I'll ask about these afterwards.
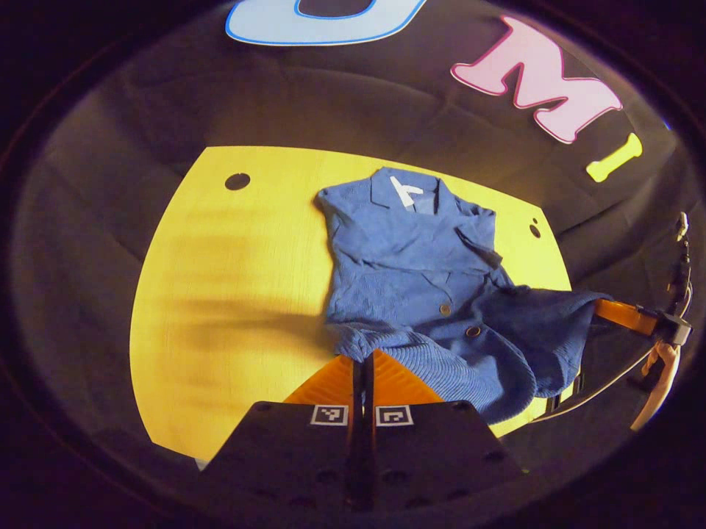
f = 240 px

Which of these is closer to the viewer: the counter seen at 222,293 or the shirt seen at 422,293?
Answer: Closer: the counter
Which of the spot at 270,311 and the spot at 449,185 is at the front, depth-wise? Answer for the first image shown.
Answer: The spot at 270,311 is nearer the lens.
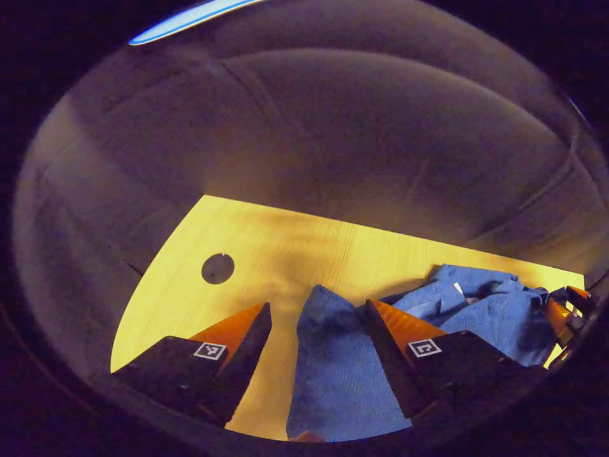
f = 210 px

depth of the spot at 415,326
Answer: It's about 9.5 centimetres away.
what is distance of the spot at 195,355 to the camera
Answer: 6.3 centimetres or so.
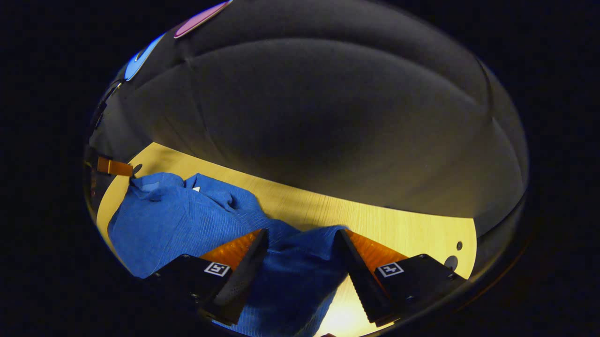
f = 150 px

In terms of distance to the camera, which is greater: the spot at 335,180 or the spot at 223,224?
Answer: The spot at 335,180 is the more distant one.
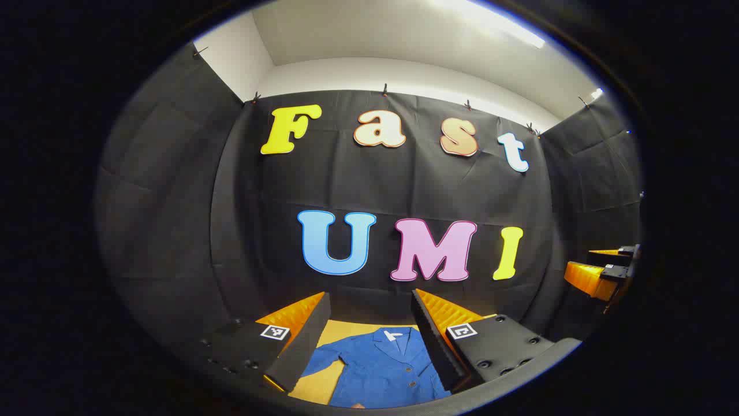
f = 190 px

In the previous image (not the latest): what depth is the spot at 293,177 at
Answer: Looks like 24.8 centimetres.
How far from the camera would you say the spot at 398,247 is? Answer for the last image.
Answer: The camera is 71.4 centimetres from the spot at 398,247.
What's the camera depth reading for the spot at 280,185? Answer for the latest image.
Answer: About 73.4 centimetres.
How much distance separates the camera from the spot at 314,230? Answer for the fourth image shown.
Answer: It's about 72.7 centimetres away.
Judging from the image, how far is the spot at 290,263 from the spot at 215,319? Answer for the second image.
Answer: Approximately 14.9 centimetres.
